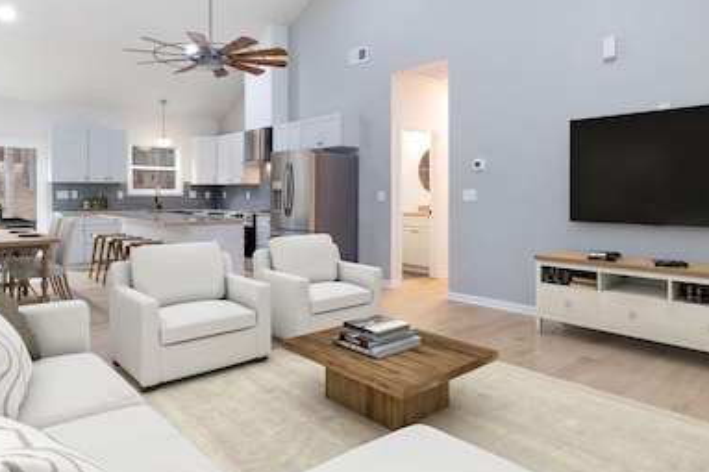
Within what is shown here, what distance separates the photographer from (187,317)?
323 cm

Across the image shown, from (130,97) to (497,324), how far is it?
690 cm

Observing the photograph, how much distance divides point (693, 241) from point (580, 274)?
32.0 inches

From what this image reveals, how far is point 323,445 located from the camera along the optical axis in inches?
97.8

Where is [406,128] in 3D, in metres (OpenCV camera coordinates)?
(0.64, -1.34, 6.38)

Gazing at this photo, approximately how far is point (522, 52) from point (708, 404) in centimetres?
323

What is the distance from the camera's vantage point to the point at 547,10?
4550 mm

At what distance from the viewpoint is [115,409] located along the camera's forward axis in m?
1.93

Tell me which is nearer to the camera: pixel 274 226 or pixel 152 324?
pixel 152 324

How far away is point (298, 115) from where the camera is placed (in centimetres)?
742

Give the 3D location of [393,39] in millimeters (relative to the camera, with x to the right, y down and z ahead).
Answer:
(457, -2319, 6002)

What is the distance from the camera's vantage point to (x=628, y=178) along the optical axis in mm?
4079

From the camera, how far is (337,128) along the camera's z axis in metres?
6.45

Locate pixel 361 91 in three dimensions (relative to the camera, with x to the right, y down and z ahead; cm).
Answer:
(9, -182, 643)

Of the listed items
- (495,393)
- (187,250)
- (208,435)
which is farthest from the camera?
(187,250)

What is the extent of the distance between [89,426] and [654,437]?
2.41 metres

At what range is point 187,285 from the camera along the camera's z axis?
11.8 ft

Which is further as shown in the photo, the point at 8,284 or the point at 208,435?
the point at 8,284

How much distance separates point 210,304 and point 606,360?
2.69 metres

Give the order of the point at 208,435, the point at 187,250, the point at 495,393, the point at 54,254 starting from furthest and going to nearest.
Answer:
the point at 54,254 > the point at 187,250 > the point at 495,393 > the point at 208,435

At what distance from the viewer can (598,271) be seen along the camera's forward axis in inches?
153

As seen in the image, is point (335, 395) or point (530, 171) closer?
point (335, 395)

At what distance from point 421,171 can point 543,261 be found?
143 inches
